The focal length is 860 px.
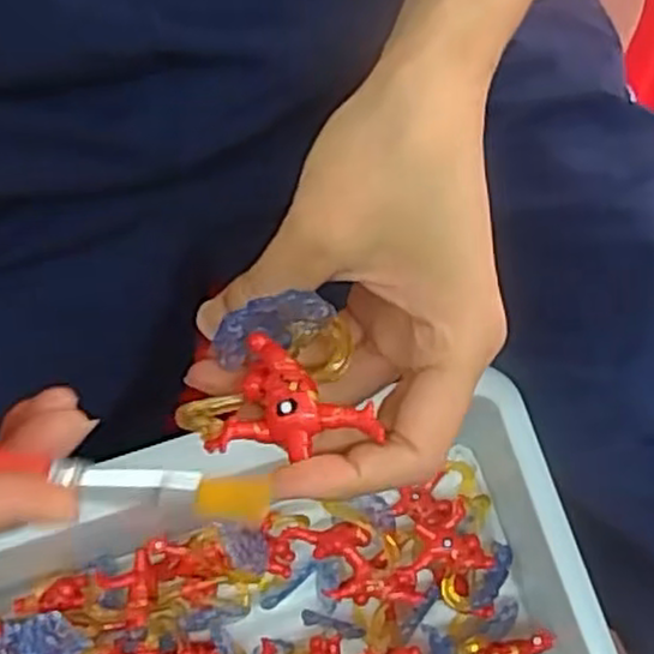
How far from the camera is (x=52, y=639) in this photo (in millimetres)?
408

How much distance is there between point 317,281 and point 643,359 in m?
0.162

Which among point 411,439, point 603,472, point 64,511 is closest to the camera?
point 64,511

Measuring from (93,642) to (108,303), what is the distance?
163 millimetres

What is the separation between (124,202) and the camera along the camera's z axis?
38.1 centimetres

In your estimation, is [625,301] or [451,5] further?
[625,301]

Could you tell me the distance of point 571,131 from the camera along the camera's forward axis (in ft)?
1.264

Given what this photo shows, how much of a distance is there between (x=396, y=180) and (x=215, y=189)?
0.154 metres

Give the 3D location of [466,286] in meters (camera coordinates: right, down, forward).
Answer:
(0.039, -0.011, 0.240)

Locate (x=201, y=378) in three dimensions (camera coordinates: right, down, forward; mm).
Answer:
(-38, 17, 267)

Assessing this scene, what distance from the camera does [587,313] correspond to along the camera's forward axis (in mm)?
358

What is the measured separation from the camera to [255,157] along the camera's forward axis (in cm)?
35.9

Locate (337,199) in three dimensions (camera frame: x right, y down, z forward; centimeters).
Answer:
(0.4, -3.4, 24.3)

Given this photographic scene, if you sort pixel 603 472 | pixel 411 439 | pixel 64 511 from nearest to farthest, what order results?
1. pixel 64 511
2. pixel 411 439
3. pixel 603 472

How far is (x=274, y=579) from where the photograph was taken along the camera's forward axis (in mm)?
446

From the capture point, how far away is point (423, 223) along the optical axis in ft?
0.787

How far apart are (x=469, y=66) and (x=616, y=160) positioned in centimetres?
14.8

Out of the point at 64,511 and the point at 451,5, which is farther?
the point at 451,5

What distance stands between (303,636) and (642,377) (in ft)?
0.747

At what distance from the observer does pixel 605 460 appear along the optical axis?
0.352 metres

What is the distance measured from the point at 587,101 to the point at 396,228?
0.633 feet

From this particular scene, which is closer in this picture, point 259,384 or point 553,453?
point 259,384

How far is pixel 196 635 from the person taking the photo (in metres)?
0.436
